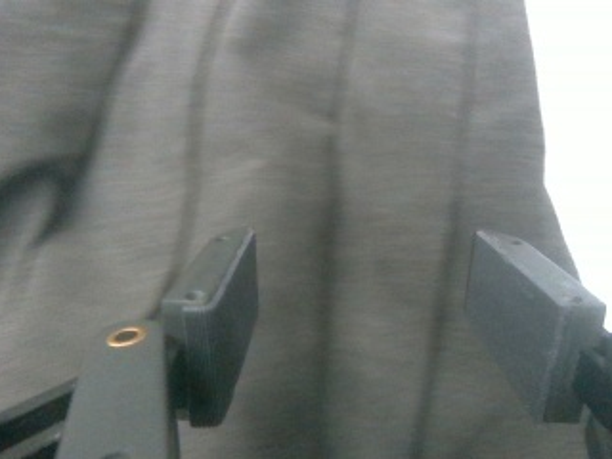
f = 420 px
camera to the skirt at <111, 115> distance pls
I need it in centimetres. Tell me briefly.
Estimated at 21.9 cm.
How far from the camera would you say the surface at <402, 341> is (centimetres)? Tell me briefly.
The surface at <402, 341> sits about 17.4 cm away.
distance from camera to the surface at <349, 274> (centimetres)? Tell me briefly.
Its depth is about 18.6 cm.
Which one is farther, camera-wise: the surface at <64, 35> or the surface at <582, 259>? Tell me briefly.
The surface at <64, 35> is further.
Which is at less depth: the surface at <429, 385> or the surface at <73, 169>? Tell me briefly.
Should be the surface at <429, 385>.
